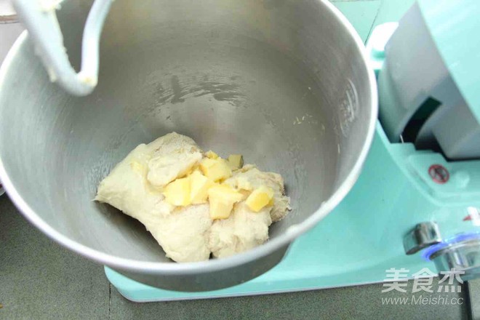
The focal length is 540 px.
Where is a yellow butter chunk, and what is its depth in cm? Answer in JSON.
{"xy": [222, 201], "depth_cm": 38.9}
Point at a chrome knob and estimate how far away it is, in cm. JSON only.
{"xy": [422, 237], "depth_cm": 36.5}
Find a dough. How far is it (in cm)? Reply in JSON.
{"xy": [188, 220], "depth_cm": 39.2}
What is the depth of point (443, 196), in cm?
33.8
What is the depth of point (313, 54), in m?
0.38
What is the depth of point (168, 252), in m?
0.38
